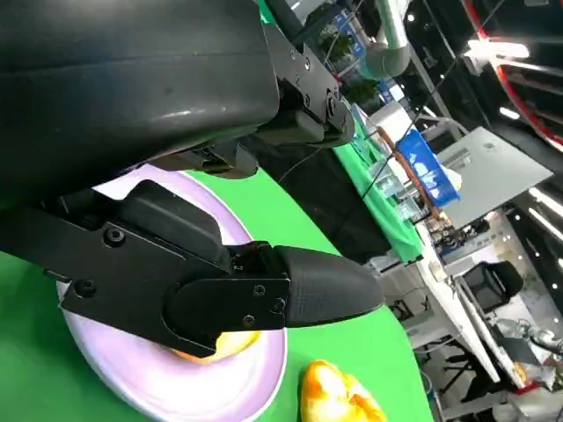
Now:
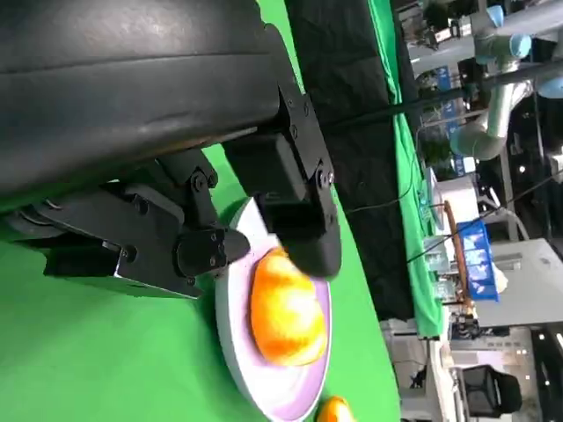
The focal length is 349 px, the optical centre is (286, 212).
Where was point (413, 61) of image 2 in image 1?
[293, 6]
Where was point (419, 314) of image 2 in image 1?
[393, 241]
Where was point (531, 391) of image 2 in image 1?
[527, 267]
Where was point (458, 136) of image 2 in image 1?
[366, 60]
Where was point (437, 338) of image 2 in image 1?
[421, 256]
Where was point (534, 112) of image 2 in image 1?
[432, 20]
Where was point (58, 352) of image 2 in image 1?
out of view
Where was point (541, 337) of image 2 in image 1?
[517, 217]
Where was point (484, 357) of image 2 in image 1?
[477, 257]
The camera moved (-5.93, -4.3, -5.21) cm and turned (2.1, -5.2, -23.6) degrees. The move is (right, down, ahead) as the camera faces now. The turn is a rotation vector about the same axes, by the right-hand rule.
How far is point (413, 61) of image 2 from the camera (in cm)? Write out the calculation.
Same point in image 1: (293, 6)
Lens distortion: small
Corrected for the turn = (293, 6) rotated by (-2.1, 5.2, 23.6) degrees = (403, 46)
Disparity in y = 46 − 61 = -15 px
Pixels from centre = 46 − 212 = -166 px
Depth = (focal length × move down − pixels from centre × move ahead) / disparity = (349 × (-4.3) − (-166) × (-5.21)) / (-15) = (-1500.7 − 864.86) / (-15) = -2365.56 / (-15) = 157.7 cm
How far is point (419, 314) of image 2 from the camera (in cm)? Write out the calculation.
Same point in image 1: (393, 241)
Lens distortion: small
Corrected for the turn = (393, 241) rotated by (-2.1, 5.2, 23.6) degrees = (404, 303)
Disparity in x = 404 − 419 = -15 px
Pixels from centre = 404 − 286 = 118 px
Depth = (focal length × move right − pixels from centre × move ahead) / disparity = (349 × (-5.93) − 118 × (-5.21)) / (-15) = (-2069.57 − (-614.78)) / (-15) = -1454.79 / (-15) = 97.0 cm
